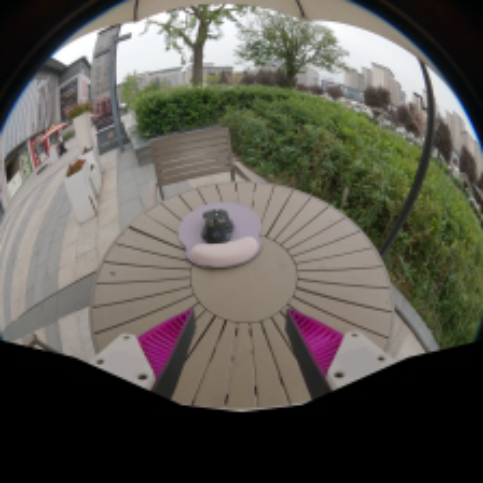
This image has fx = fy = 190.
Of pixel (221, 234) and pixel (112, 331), pixel (221, 234) is higher.
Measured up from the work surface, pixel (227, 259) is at 1.6 cm.
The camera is 36.6 cm above the work surface.
